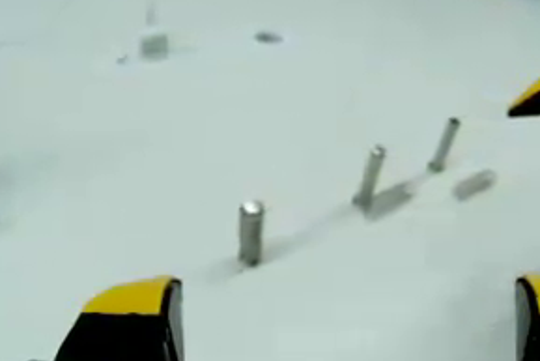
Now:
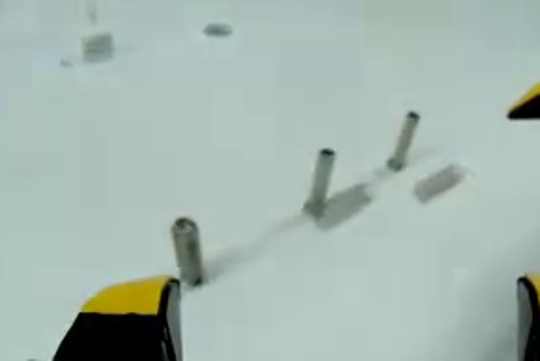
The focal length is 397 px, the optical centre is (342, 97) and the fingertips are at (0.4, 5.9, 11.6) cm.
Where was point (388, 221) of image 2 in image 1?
[429, 218]
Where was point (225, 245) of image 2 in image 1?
[279, 231]
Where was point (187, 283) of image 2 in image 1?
[243, 264]
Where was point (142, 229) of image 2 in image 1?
[201, 216]
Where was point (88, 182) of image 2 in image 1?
[147, 170]
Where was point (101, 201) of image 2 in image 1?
[160, 187]
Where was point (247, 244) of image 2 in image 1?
[295, 232]
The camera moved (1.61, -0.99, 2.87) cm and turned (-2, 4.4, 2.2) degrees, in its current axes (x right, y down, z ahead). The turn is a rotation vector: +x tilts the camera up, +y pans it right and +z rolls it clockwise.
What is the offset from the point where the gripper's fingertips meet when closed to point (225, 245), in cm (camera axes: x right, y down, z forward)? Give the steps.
In image 1: (279, 231)
Lens distortion: too large to triangulate
Estimated depth ≈ 25.1 cm
Right of the camera ≈ -8.1 cm
Down from the camera ≈ 10.2 cm
From the fingertips = (right, down, depth) − fingertips = (-8.1, 10.2, 25.1) − (0.4, 5.9, 11.6) = (-8.5, 4.3, 13.5) cm
Between the fingers? no
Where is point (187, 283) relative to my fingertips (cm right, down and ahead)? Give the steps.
In image 1: (243, 264)
Lens distortion: too large to triangulate
Estimated depth ≈ 21.7 cm
Right of the camera ≈ -9.8 cm
Down from the camera ≈ 11.7 cm
From the fingertips = (right, down, depth) − fingertips = (-9.8, 11.7, 21.7) − (0.4, 5.9, 11.6) = (-10.2, 5.8, 10.1) cm
Between the fingers? no
